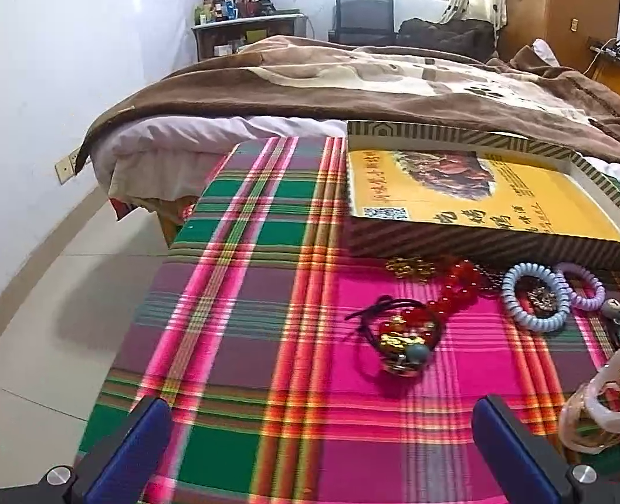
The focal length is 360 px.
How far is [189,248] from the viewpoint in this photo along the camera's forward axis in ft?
0.926

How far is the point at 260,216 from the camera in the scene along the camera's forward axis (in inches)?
12.42

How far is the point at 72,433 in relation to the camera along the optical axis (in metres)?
0.615

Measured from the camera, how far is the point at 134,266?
1070mm

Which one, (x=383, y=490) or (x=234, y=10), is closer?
(x=383, y=490)

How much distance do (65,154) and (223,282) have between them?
138.8 centimetres

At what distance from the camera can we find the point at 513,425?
0.081 meters

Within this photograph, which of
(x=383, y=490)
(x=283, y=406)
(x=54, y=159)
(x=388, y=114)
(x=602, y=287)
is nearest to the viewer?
(x=383, y=490)

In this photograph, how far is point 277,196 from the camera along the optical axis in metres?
0.344

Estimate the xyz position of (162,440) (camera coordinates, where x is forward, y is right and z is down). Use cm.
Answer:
(9.6, -4.7, 5.8)

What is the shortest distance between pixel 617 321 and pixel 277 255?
26.8 cm

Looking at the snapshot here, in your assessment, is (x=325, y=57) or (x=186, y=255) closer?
(x=186, y=255)

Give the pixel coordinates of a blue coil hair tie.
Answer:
(537, 296)

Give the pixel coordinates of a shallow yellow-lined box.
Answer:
(503, 240)

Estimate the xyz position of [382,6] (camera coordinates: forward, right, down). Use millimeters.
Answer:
(2169, 503, -1821)

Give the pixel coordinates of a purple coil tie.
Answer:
(584,286)

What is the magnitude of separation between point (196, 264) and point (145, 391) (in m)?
0.112

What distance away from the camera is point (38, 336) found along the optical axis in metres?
0.840

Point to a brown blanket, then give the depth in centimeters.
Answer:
[386, 87], 90.4 centimeters

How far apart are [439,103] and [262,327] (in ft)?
2.603

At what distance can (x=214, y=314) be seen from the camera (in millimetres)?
225

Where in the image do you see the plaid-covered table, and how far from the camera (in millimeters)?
(268, 468), 145 millimeters
